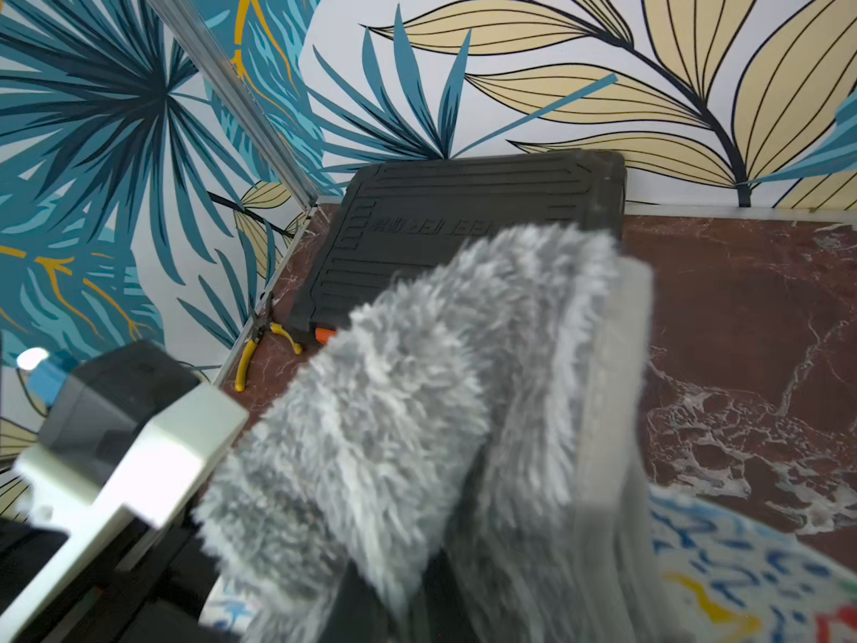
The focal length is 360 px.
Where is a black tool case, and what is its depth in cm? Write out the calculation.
Location: (416, 208)
Opposite edges: (314, 263), (623, 158)
Size in pixels = sqrt((623 - 314)**2 + (263 - 158)**2) = 326 px
Real size ~ 38.7 cm
Distance = focal length * real size / size in pixels = 360 * 38.7 / 326 = 42.7 cm
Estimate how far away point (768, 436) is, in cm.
30.5
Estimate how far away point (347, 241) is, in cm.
49.3
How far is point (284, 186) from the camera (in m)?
0.71
